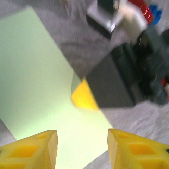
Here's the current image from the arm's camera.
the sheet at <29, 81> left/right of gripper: Left.
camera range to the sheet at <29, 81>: 169 mm.
